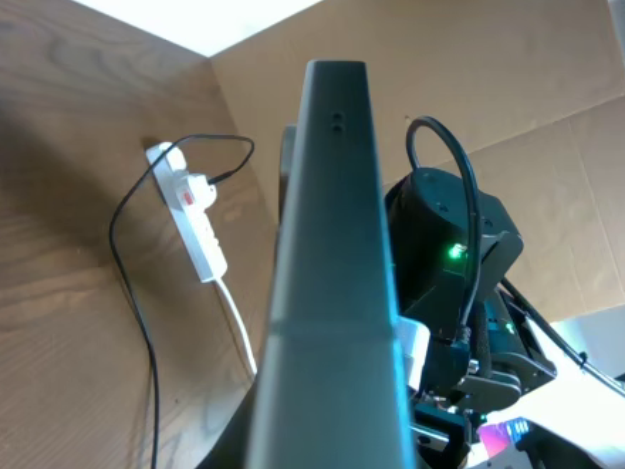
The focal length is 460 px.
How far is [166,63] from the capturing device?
81.7 cm

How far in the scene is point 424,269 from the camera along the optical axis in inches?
9.52

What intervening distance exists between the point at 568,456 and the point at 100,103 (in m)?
0.642

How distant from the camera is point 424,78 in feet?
3.044

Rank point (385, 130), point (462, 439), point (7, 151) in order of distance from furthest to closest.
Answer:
1. point (385, 130)
2. point (7, 151)
3. point (462, 439)

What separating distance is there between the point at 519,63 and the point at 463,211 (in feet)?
2.578

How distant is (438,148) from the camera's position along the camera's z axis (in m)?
0.950

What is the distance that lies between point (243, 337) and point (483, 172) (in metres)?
0.580

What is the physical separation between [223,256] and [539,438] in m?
0.462

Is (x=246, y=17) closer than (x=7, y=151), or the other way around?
(x=7, y=151)

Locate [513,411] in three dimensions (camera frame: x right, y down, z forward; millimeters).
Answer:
(136, 120, 315)

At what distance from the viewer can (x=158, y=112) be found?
2.341 feet

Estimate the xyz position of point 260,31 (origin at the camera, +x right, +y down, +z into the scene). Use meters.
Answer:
(-0.113, -0.439, 0.991)

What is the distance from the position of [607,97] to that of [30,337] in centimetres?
99.0

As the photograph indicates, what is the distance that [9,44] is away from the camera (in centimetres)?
45.5

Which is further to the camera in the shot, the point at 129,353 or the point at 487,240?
the point at 129,353

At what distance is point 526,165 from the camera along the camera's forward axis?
3.021ft

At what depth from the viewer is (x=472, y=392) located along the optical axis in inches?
10.67

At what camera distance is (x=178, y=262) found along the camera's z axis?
0.623m

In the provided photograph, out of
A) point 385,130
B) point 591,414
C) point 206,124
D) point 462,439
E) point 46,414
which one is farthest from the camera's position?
point 385,130

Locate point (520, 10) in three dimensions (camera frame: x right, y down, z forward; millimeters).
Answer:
(393, -423, 866)

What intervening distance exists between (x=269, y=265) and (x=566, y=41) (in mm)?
713
